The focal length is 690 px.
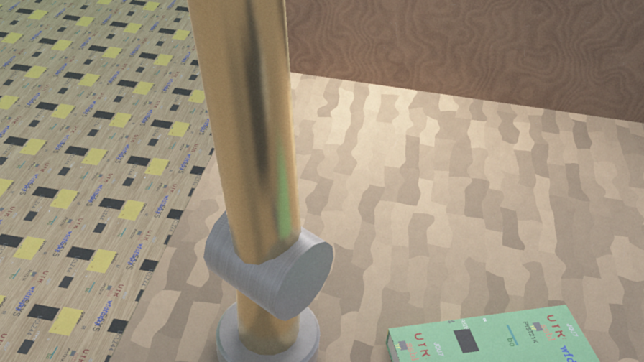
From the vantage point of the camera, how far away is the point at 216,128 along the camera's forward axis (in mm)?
556

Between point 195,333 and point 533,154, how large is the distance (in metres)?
0.634

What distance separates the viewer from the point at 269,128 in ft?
1.798

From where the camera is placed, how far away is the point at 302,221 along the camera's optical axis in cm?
98.6

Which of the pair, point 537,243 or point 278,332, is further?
point 537,243

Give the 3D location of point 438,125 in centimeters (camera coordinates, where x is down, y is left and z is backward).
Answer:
(-9.6, -20.2, -118.8)

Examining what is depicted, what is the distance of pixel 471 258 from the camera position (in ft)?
3.109

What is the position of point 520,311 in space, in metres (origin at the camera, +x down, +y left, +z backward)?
(0.160, -0.244, -0.844)

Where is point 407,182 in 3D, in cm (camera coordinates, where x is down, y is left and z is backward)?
(0.3, -13.3, -106.5)

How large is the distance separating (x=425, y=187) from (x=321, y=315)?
0.301m

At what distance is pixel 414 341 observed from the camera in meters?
0.800

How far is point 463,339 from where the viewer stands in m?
0.806

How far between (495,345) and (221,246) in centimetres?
34.7

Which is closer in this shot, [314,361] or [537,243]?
[314,361]

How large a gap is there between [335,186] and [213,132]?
49.7cm

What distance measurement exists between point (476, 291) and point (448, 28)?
0.493 meters

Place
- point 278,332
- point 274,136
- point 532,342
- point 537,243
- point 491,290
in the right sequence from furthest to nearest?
1. point 537,243
2. point 491,290
3. point 532,342
4. point 278,332
5. point 274,136

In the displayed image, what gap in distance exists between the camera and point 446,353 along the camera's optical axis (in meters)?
0.790

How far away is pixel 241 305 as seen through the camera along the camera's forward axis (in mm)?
733

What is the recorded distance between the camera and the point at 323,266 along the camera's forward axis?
71.0cm

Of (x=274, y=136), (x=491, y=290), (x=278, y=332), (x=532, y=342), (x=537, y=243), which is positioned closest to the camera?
(x=274, y=136)

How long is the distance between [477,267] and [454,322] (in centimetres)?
13.4

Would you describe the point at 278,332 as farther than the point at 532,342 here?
No
